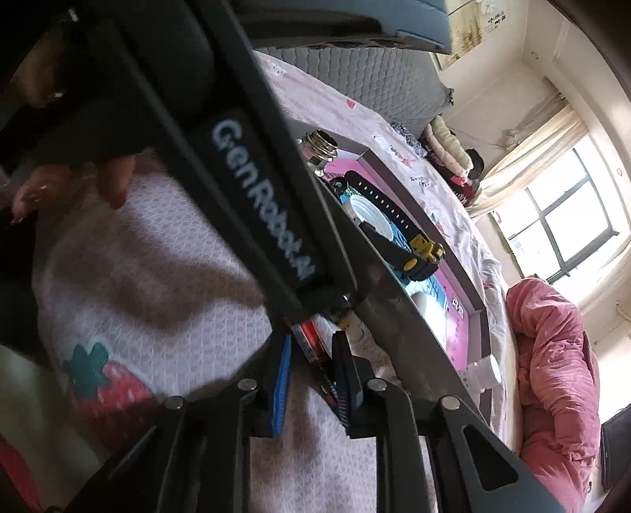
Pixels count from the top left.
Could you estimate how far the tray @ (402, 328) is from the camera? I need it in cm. Approximately 13.5cm
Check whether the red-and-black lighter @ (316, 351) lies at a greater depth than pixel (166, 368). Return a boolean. True
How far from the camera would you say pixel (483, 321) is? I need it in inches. Approximately 10.7in
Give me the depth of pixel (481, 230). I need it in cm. Approximately 231.3cm
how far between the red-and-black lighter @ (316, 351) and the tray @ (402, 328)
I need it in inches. Approximately 2.3in
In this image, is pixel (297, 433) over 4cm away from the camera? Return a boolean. True
